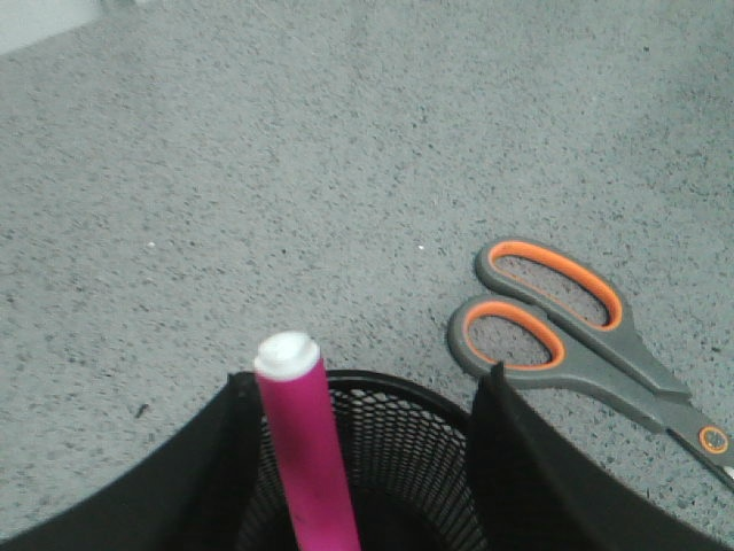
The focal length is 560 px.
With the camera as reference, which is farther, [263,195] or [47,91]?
[47,91]

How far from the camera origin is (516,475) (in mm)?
88

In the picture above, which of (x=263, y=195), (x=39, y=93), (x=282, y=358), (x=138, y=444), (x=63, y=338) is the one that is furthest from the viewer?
(x=39, y=93)

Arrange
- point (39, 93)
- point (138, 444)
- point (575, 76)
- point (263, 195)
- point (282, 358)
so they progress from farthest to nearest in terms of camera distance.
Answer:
point (575, 76), point (39, 93), point (263, 195), point (138, 444), point (282, 358)

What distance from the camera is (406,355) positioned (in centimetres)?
25.3

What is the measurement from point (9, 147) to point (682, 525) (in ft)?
1.180

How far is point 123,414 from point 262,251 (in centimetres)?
9.6

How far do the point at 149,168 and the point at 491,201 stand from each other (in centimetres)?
18.9

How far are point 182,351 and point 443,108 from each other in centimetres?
21.2

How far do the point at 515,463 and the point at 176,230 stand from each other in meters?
0.240

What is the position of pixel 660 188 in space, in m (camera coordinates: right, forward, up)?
(0.163, 0.317, 0.035)

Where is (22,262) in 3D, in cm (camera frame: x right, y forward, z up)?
(-16.7, 27.6, -0.5)

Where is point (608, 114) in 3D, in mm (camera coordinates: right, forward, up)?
(149, 354, 86)

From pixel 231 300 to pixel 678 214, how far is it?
239 mm

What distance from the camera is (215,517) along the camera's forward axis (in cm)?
8.4

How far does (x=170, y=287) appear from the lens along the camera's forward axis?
0.270 meters

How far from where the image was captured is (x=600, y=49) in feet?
1.290

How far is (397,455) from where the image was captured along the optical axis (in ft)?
0.555

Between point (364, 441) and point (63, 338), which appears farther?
point (63, 338)

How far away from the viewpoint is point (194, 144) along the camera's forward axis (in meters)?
0.327

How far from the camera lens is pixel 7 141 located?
0.323 meters

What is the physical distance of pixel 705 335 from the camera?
0.865 ft
